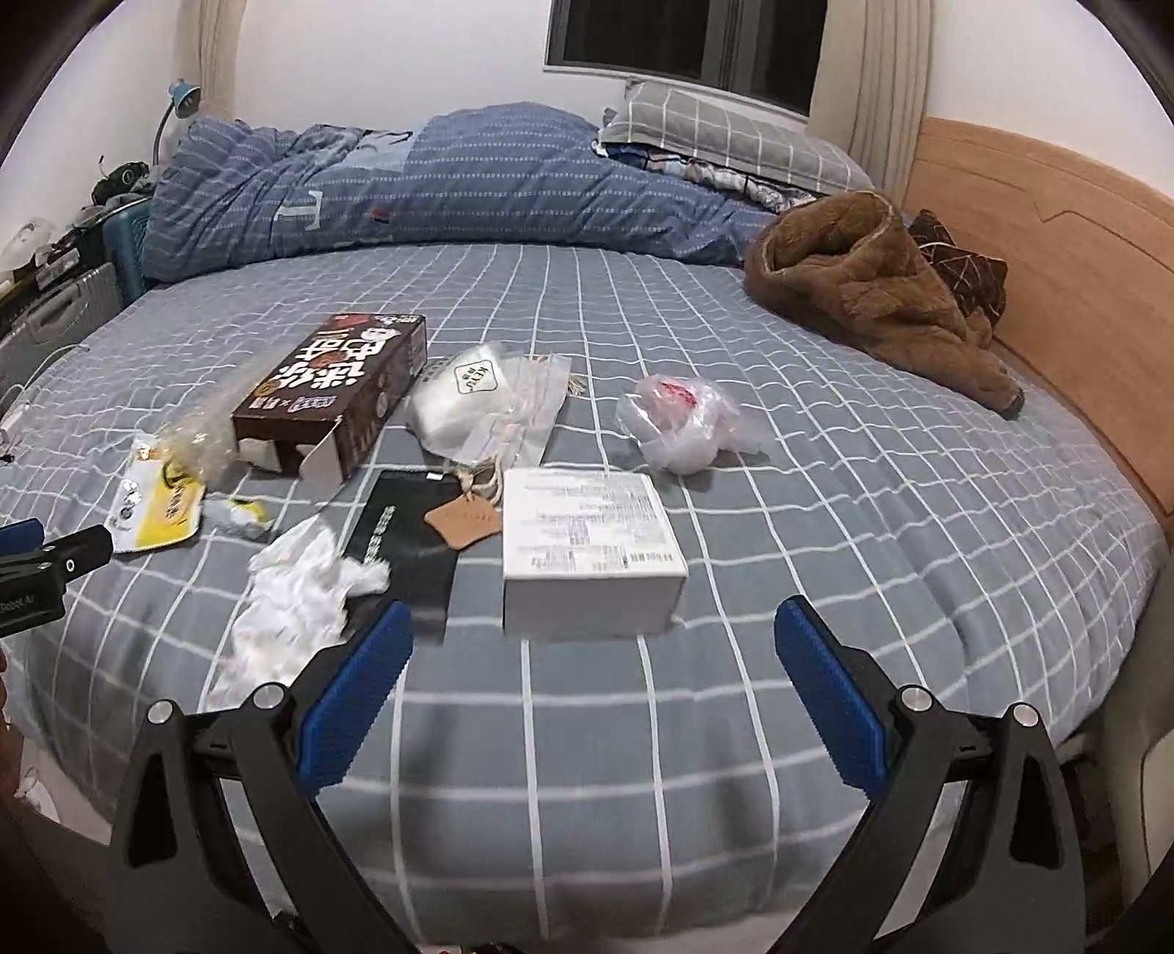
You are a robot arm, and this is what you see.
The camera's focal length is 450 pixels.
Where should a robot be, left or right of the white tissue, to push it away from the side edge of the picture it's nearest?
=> Left.
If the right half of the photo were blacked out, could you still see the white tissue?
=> Yes.
